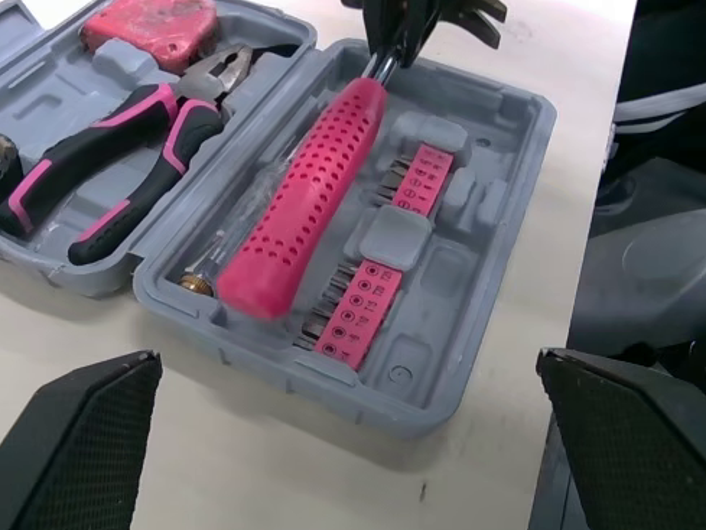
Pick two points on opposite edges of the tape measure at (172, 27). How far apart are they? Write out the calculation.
Real size ≈ 6.0 cm
Opposite edges: (102, 9), (212, 38)
Apparent size = sqrt((212 - 102)^2 + (38 - 9)^2) = 114 px
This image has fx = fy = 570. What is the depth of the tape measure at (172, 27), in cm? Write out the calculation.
Depth = focal length * real size / apparent size = 570 * 6.0 / 114 = 30.0 cm
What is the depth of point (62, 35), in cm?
28.3
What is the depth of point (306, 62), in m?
0.287
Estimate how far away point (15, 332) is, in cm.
20.4
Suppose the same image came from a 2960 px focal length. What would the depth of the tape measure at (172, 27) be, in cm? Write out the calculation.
Depth = focal length * real size / apparent size = 2960 * 6.0 / 114 = 155.8 cm
